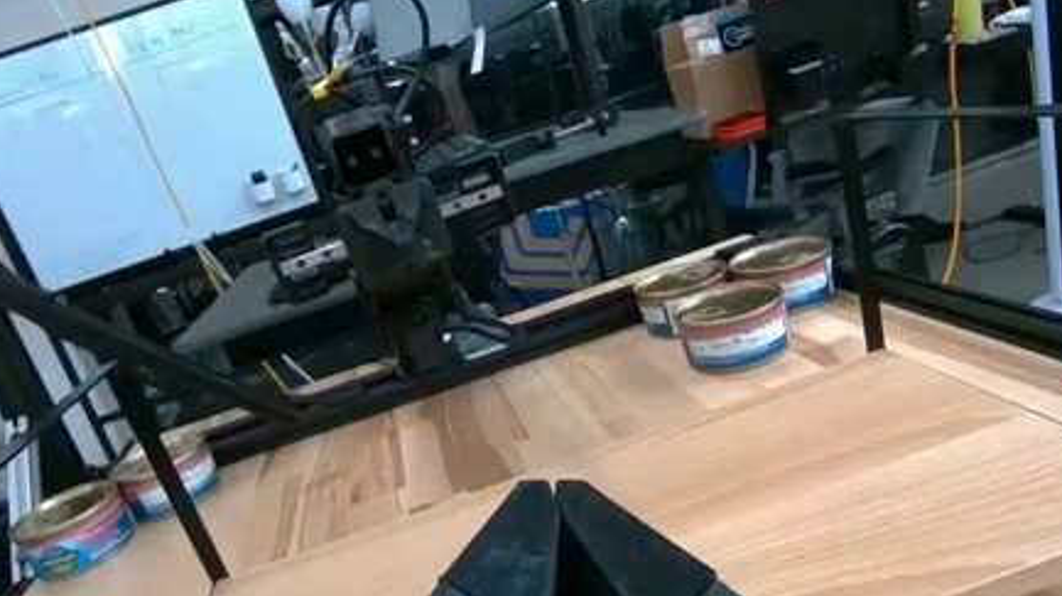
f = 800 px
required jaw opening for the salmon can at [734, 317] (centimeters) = 8
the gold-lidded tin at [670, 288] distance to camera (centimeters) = 71
